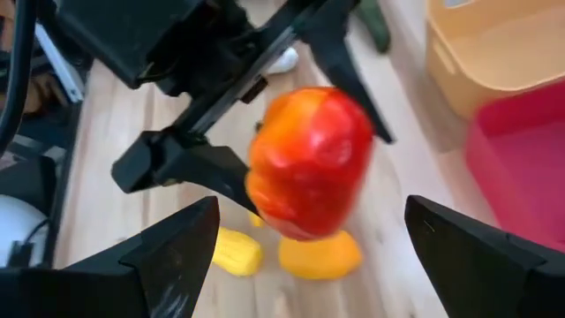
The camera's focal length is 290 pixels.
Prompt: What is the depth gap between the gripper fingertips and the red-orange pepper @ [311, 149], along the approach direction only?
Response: 0.019 m.

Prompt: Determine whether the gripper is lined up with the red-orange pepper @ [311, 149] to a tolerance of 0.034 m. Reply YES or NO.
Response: YES.

